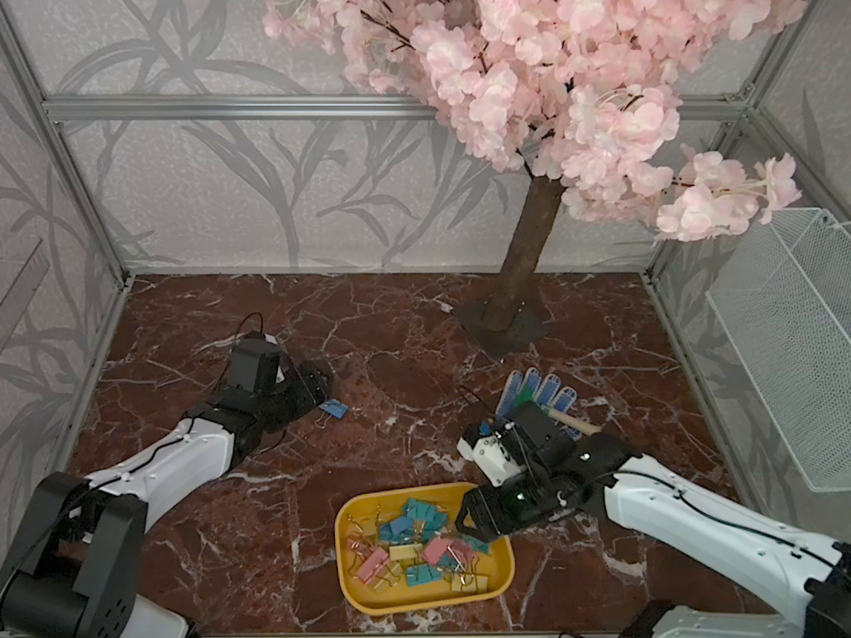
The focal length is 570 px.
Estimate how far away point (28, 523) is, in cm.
45.9
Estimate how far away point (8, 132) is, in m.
0.909
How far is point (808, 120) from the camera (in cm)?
86.4
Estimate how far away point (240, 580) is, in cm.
83.2
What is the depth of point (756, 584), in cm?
46.6
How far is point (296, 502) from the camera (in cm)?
90.5
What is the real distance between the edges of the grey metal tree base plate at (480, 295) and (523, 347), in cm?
13.4
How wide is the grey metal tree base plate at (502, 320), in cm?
11.5
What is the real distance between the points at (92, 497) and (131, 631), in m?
0.158
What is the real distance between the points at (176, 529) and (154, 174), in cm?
64.7
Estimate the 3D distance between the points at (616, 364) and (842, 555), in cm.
65.7
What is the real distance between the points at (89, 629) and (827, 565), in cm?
56.9
